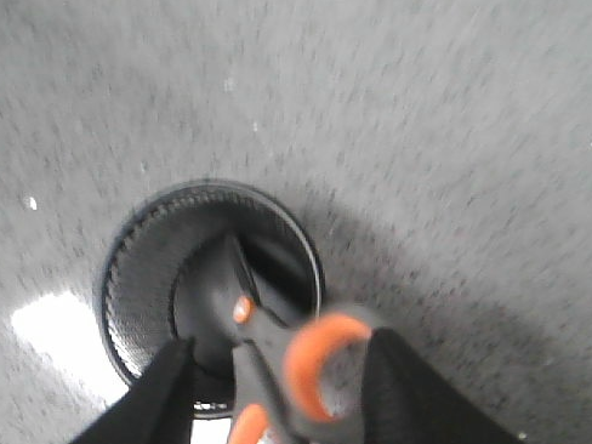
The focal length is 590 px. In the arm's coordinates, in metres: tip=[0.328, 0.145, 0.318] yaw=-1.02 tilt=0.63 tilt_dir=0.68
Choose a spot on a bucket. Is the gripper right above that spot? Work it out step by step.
Bucket: pixel (136, 291)
Spot straight below the gripper: (302, 377)
Offset right in the picture ≈ -0.072 m
Offset up in the picture ≈ 0.037 m
Picture right, in the arm's axes = (cos(yaw), sin(yaw)) = (cos(-1.02), sin(-1.02)) = (0.523, -0.852)
Picture up, in the arm's axes = (-sin(yaw), cos(yaw)) = (0.852, 0.523)
Move = offset right × picture right + offset up × picture up = -0.072 × (0.523, -0.852) + 0.037 × (0.852, 0.523) = (-0.006, 0.081) m
New position = tip + move = (0.328, 0.145) + (-0.006, 0.081) = (0.322, 0.226) m
Length of the move = √((-0.006)² + 0.081²) = 0.081 m
Lined up (within 0.02 m)? 0.081 ≥ 0.02, so no
